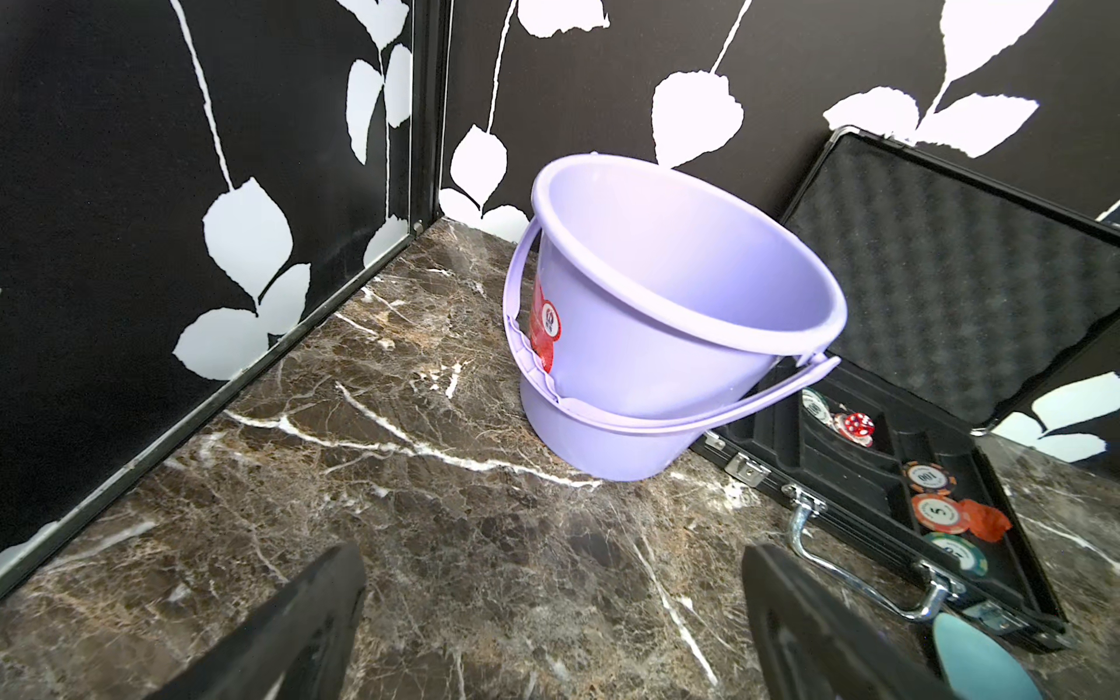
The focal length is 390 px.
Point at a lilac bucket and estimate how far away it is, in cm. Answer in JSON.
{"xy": [682, 293], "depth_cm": 35.6}
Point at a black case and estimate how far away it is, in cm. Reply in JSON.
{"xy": [772, 458], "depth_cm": 33.1}
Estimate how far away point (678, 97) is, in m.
0.432
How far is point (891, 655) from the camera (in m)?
0.060
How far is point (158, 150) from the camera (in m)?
0.237
